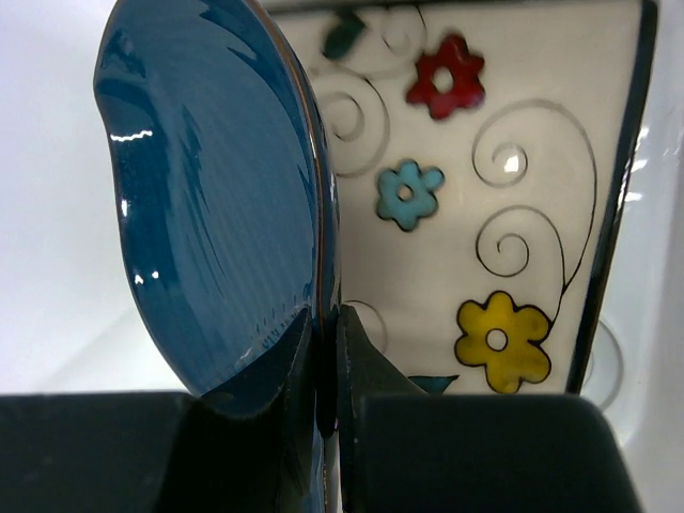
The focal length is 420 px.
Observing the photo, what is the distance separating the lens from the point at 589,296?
0.596ft

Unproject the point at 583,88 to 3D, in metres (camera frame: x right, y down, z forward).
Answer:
(0.101, -0.072, 0.176)

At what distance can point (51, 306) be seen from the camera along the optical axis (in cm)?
24.4

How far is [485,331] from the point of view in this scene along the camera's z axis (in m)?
0.21

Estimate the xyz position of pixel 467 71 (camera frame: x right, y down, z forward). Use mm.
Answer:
(58, -88, 196)

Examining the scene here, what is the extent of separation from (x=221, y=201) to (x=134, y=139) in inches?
2.25

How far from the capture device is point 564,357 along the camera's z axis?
0.616ft

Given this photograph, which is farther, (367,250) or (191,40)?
(367,250)

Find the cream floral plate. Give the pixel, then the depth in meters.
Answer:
(481,214), 0.202 meters

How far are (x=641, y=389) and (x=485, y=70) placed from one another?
165mm

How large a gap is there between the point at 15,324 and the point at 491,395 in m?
0.28

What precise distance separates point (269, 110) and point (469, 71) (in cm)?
9.9

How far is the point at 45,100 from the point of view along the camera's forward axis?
0.771 ft

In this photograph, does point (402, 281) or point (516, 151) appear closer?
point (516, 151)

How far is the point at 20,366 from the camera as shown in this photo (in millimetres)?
236

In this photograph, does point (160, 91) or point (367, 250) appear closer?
point (160, 91)

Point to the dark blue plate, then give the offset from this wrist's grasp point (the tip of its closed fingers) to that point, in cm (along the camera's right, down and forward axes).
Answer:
[215, 214], offset (-5.0, -3.9, 3.1)

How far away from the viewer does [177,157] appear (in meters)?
0.18

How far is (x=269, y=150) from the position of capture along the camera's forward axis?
0.16 metres
